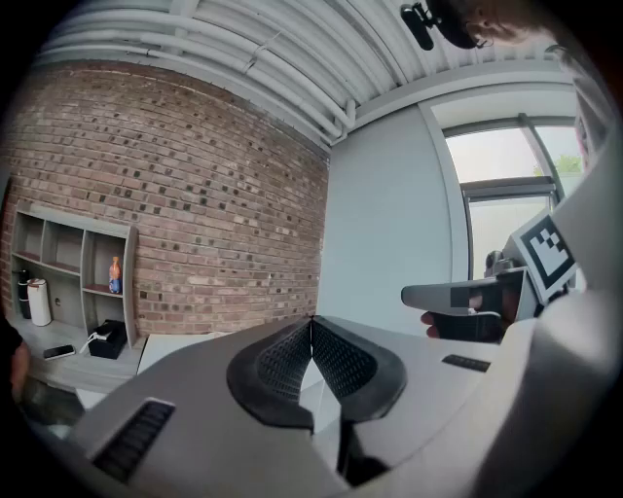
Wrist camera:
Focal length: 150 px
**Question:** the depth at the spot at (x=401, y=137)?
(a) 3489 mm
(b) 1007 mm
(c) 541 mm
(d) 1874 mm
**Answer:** (b)

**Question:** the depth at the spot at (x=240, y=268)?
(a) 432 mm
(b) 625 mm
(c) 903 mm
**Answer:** (c)

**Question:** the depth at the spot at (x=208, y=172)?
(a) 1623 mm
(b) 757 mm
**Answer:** (b)

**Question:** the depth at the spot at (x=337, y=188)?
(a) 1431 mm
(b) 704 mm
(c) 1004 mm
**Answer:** (a)

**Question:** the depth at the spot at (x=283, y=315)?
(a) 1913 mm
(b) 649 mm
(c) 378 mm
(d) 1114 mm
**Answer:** (d)

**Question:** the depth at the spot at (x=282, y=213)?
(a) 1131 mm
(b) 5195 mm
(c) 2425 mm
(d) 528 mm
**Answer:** (a)

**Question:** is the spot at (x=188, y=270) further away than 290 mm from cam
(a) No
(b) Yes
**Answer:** (b)

